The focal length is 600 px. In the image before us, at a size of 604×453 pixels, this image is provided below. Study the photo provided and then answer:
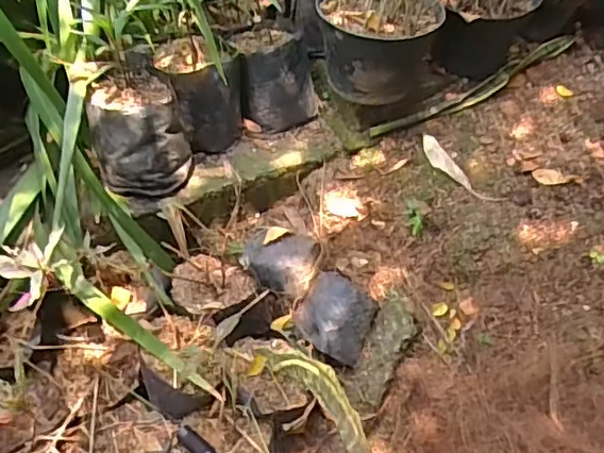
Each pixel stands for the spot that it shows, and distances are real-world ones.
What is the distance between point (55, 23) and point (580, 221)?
75.7cm

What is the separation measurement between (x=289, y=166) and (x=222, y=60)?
0.607ft

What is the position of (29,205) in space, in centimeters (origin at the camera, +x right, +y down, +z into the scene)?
(-35.3, -2.7, 77.3)

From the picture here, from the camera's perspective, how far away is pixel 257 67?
889 millimetres

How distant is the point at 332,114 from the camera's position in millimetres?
983

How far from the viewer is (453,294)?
0.837m

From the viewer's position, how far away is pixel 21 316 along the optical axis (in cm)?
77.0

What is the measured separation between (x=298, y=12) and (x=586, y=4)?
1.751 ft

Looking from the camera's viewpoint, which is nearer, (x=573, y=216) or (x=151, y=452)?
(x=151, y=452)

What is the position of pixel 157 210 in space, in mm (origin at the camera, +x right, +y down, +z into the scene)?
(-202, -23, 839)

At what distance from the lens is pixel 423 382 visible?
2.591ft

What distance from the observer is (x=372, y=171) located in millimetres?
942

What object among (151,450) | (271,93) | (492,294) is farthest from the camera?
(271,93)

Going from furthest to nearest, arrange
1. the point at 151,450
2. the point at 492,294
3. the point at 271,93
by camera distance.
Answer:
the point at 271,93
the point at 492,294
the point at 151,450

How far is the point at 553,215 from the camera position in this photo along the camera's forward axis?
2.799 ft

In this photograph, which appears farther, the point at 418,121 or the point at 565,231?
the point at 418,121

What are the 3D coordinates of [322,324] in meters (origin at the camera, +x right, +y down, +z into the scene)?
(0.027, 0.128, 0.781)

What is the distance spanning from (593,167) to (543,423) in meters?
0.417

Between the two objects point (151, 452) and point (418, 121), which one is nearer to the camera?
point (151, 452)

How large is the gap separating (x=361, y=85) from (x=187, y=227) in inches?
12.63

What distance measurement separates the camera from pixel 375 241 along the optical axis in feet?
2.941

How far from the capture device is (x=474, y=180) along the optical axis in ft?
2.922

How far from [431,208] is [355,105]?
20.5 centimetres
